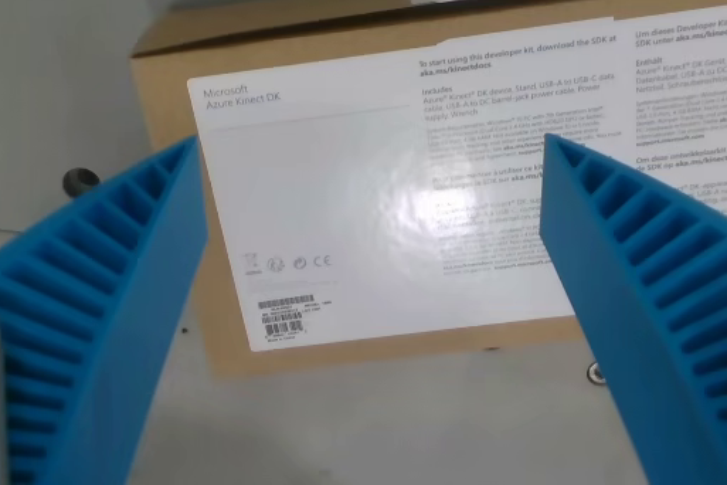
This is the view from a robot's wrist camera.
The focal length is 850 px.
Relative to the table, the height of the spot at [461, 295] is 64 millimeters.
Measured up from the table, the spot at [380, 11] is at 58 millimeters.
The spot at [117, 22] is 0 millimeters above the table.
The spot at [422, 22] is 61 millimeters above the table.
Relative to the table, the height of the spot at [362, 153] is 63 millimeters.
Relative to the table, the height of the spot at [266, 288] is 64 millimeters.
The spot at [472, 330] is 65 millimeters above the table.
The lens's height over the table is 364 millimeters.
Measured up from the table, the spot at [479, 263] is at 64 millimeters.
